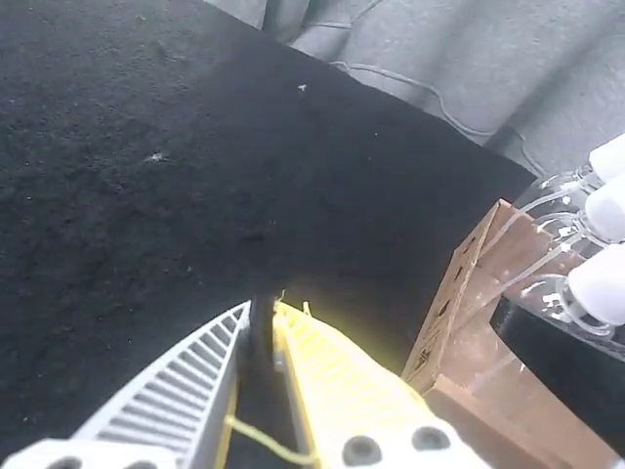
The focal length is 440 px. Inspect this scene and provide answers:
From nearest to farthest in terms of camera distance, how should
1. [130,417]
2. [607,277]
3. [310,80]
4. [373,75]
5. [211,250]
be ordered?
[130,417] → [607,277] → [211,250] → [310,80] → [373,75]

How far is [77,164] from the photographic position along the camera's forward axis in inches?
10.66

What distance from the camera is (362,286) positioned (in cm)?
27.7

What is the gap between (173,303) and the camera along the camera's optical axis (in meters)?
0.23

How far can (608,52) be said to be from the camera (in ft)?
1.79

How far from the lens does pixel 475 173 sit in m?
0.40

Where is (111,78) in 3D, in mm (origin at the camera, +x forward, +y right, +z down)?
(330, -141, -112)

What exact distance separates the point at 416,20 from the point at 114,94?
381mm

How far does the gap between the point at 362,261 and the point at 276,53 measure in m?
0.25

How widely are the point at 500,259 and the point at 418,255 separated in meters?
0.05

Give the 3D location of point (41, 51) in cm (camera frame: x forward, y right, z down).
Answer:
(32.1, -18.9, -12.9)

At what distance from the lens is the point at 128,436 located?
3.16 inches

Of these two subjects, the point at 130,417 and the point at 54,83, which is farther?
the point at 54,83

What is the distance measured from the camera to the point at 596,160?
0.718 ft

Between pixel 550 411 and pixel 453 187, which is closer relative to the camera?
pixel 550 411

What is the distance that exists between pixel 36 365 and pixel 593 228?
250 millimetres

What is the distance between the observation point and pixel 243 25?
1.465ft

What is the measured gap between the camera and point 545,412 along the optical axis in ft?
0.82

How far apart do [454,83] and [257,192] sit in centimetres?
41.0

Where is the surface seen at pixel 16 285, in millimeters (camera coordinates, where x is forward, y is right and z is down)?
(212, -137, 27)

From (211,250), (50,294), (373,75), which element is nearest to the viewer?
(50,294)

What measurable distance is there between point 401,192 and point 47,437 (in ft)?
0.90

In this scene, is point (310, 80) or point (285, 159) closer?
point (285, 159)
